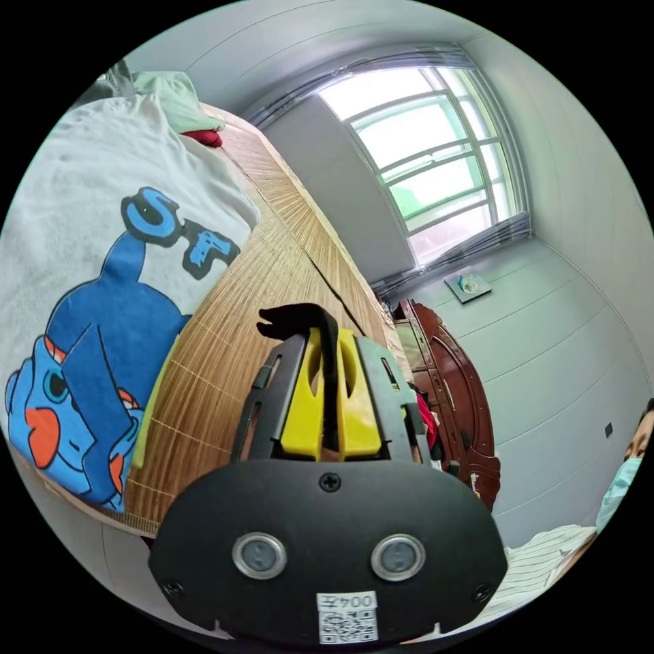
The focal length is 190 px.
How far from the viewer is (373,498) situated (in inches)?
1.64

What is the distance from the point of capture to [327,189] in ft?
6.593

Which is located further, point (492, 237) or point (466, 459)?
point (492, 237)

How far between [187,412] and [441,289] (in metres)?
3.252

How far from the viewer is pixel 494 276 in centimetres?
222.1

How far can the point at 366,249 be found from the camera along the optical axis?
2589 mm

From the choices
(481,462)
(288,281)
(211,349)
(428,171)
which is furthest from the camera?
(428,171)

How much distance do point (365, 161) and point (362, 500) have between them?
274.1 centimetres

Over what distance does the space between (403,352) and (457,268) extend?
196.5cm

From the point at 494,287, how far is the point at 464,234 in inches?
38.87

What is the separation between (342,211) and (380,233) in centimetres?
61.4

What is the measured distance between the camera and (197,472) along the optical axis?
14.8 centimetres

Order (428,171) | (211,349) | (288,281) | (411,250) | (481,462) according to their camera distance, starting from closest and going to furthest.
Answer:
(211,349) → (288,281) → (481,462) → (428,171) → (411,250)

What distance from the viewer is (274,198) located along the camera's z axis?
648 millimetres

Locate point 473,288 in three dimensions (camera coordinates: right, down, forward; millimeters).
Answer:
(2085, -643, 2308)

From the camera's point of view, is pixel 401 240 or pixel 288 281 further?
pixel 401 240

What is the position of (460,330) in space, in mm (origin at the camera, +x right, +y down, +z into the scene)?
(1646, -32, 2128)

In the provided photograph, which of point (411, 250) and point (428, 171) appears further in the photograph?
point (411, 250)

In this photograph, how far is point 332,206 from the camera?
216.5cm

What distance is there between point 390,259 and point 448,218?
1145 mm

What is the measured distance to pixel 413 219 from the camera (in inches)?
92.54

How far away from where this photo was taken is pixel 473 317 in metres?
2.109

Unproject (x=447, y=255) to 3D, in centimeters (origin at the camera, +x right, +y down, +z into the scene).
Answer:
(185.1, -122.7, 257.2)
